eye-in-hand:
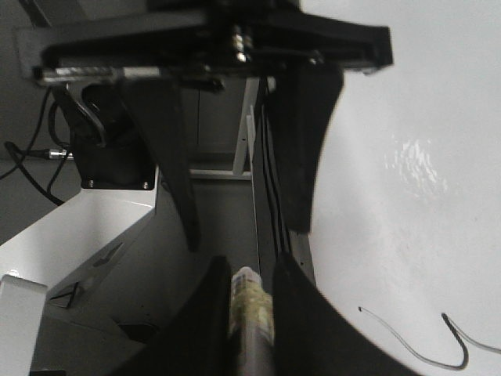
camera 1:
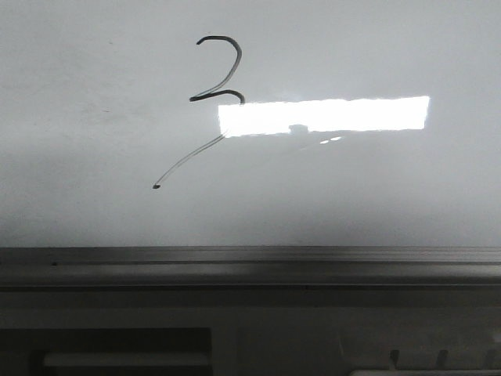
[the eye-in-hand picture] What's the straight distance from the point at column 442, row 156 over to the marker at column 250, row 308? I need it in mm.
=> About 312 mm.
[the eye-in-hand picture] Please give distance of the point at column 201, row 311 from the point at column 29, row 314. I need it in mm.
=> About 151 mm.
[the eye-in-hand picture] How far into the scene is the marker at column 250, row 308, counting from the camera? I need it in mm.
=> About 96 mm.
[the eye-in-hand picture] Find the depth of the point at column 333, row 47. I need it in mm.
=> About 159 mm.
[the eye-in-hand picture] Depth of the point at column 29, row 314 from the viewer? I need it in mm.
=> About 190 mm.
